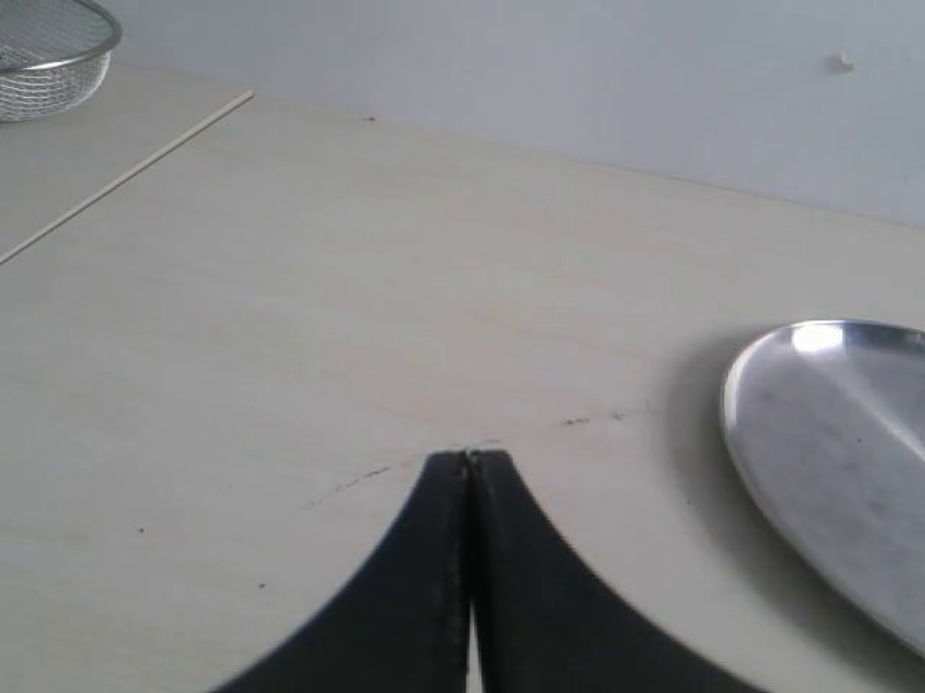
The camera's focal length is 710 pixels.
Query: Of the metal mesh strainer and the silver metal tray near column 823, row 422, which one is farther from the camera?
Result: metal mesh strainer
